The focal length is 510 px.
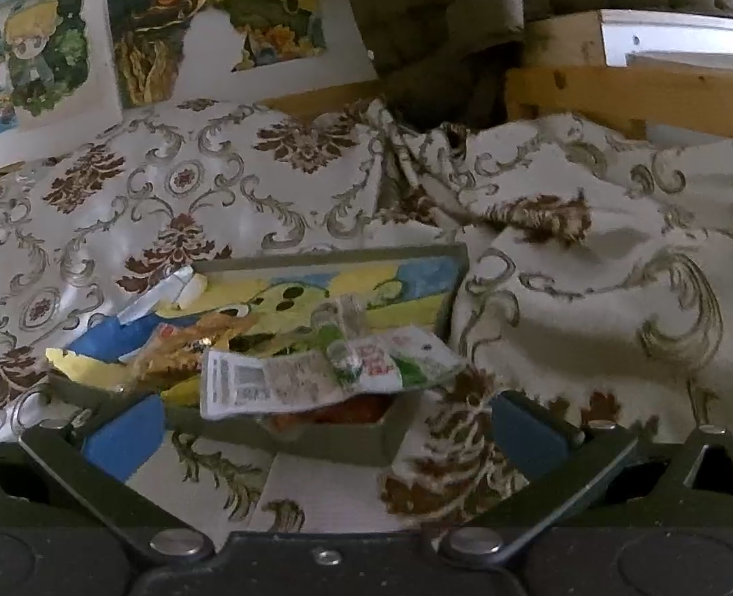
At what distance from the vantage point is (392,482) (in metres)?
0.285

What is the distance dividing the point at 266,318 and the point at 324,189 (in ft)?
0.925

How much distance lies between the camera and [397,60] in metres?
0.870

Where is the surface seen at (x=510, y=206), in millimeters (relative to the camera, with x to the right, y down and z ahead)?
(139, -87, 472)

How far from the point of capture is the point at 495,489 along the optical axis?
0.253 meters

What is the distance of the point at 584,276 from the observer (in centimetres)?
34.7

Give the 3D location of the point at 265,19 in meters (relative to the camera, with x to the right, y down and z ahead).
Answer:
(-0.239, -0.676, 1.089)

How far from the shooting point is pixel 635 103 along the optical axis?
17.68 inches

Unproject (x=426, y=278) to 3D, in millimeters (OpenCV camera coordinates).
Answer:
(57, -19, 484)

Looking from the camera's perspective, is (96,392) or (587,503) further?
(96,392)

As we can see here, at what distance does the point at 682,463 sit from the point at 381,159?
715 mm

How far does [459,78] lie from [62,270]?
0.675 meters

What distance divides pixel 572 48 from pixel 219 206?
542 mm

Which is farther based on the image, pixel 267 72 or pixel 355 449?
pixel 267 72

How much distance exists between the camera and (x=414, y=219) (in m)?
0.614

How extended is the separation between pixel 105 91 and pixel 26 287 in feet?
2.322

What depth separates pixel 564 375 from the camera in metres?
0.312

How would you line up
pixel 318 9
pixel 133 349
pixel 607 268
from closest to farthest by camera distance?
pixel 607 268 → pixel 133 349 → pixel 318 9

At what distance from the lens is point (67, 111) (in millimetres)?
1074

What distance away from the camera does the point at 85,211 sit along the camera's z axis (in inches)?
27.42

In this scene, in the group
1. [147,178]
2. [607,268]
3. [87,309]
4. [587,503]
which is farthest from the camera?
[147,178]

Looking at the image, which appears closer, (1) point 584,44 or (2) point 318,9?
(1) point 584,44

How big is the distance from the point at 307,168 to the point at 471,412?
1.716 ft
